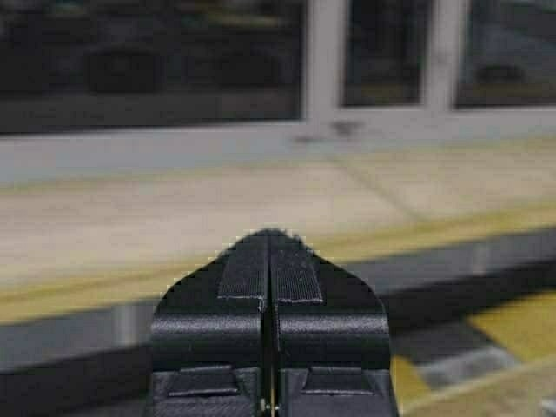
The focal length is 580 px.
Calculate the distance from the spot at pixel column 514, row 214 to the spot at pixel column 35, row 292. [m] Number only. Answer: 1.359
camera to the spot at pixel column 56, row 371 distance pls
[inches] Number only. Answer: 66.2
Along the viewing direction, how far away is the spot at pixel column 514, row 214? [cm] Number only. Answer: 175.6
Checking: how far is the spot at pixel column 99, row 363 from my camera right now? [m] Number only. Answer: 1.716
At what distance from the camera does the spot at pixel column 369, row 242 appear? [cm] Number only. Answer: 148.3
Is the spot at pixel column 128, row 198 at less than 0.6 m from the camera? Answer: No
